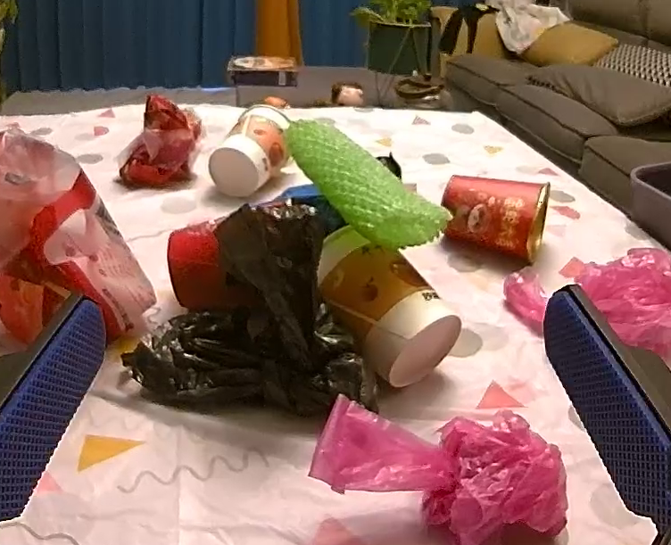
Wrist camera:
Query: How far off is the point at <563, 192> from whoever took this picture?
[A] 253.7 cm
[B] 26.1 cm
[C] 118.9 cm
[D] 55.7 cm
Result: D
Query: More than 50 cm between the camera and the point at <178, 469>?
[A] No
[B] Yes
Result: A
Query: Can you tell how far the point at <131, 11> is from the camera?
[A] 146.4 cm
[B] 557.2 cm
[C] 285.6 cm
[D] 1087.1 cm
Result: C
